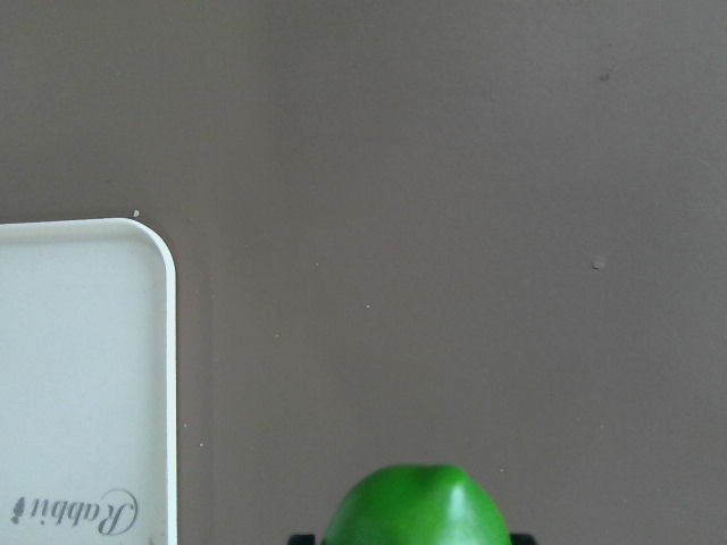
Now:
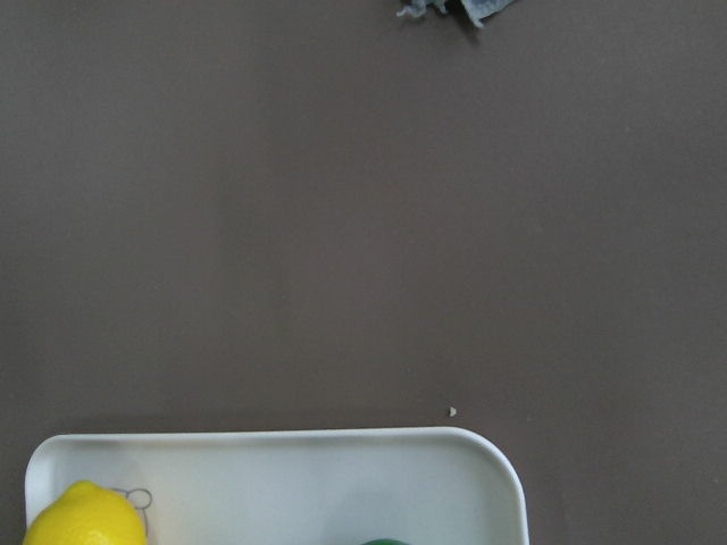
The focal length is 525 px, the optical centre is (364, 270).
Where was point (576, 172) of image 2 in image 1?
[245, 18]
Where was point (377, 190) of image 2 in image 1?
[97, 27]
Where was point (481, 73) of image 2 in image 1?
out of view
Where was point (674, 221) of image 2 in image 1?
[308, 60]
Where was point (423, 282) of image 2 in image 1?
[124, 106]
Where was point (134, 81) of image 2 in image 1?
out of view
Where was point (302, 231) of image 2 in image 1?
[34, 61]
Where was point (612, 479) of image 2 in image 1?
[246, 265]
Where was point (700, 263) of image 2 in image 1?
[322, 94]
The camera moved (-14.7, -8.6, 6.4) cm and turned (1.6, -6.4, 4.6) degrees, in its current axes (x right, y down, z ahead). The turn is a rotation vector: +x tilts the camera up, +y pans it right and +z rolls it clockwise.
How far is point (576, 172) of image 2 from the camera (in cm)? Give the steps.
In image 1: (245, 18)
Lens distortion: small
With the camera's turn undone = (245, 18) rotated by (-1.6, 6.4, -4.6) degrees = (288, 48)
Disparity in x = 288 - 576 = -288 px
Pixels from centre = 288 - 364 = -76 px
Depth = (focal length × move right - pixels from centre × move ahead) / disparity = (525 × (-14.7) - (-76) × 6.4) / (-288) = (-7717.5 - (-486.4)) / (-288) = -7231.1 / (-288) = 25.1 cm
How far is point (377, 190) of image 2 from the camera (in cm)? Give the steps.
In image 1: (97, 27)
Lens distortion: small
With the camera's turn undone = (97, 27) rotated by (-1.6, 6.4, -4.6) degrees = (153, 75)
Disparity in x = 153 - 377 = -224 px
Pixels from centre = 153 - 364 = -211 px
Depth = (focal length × move right - pixels from centre × move ahead) / disparity = (525 × (-14.7) - (-211) × 6.4) / (-224) = (-7717.5 - (-1350.4)) / (-224) = -6367.1 / (-224) = 28.4 cm
